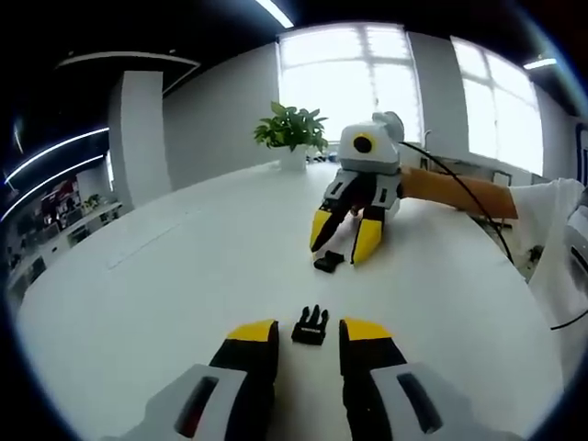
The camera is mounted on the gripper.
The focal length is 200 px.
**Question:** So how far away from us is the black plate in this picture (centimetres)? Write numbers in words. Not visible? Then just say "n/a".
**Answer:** n/a

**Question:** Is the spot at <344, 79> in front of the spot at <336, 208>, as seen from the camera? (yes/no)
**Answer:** no

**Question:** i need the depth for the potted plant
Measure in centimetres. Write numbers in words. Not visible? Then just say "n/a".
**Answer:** eighty-three centimetres

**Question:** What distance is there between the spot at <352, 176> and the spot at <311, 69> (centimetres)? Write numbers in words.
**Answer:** two hundred fifty-seven centimetres

